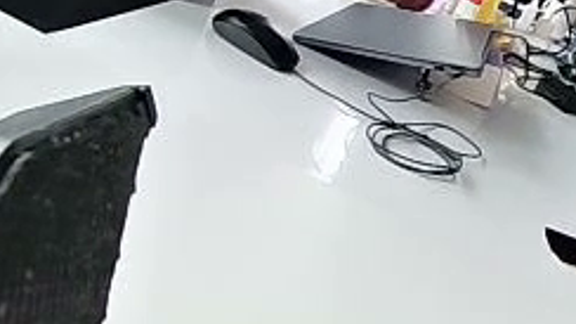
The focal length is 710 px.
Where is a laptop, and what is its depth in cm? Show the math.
Location: (435, 43)
Opposite edges: (315, 23), (487, 51)
Span in pixels = sqrt((487 - 315)**2 + (51 - 23)**2) = 174 px
Actual span ~ 22.9 cm
Depth = focal length * actual span / span in pixels = 710 * 22.9 / 174 = 93.4 cm
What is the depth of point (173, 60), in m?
0.65
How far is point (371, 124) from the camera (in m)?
0.73
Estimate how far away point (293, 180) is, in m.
0.56
